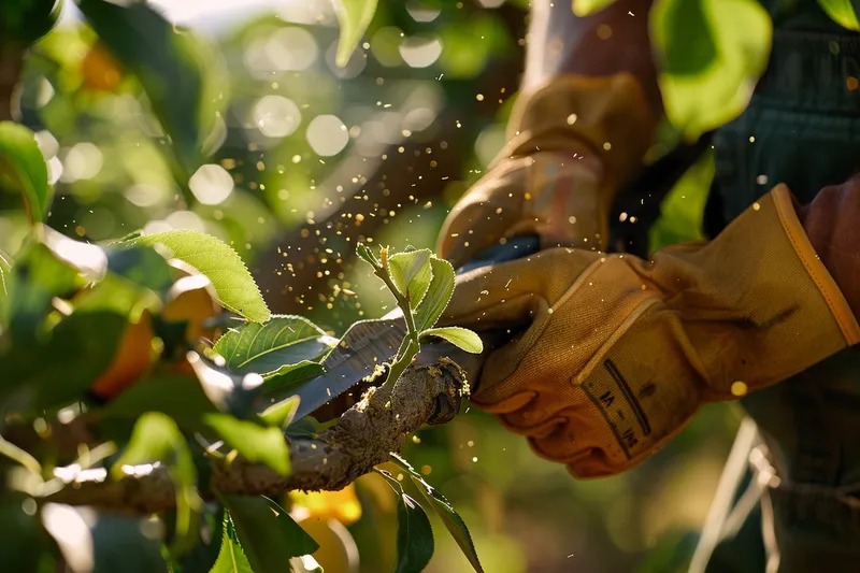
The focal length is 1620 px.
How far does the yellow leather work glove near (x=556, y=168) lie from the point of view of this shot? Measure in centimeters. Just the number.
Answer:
102.4
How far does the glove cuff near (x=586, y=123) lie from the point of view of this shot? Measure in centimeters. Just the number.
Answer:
108.1
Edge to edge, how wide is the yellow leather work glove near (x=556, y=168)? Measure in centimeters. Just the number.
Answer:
10.0
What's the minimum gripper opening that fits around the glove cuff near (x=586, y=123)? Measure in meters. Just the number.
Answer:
0.099
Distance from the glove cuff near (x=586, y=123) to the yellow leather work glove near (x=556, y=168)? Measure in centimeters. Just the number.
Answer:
7.2
